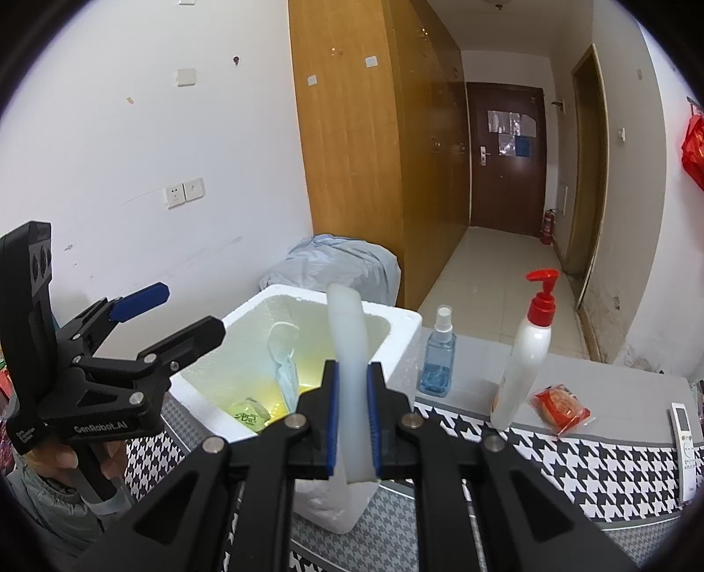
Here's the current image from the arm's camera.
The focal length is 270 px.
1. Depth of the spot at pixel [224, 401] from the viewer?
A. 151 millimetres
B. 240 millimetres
B
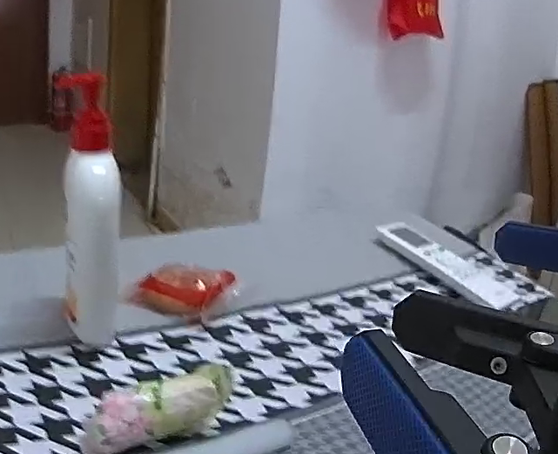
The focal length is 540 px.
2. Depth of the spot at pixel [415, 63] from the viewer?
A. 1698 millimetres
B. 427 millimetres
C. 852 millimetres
A
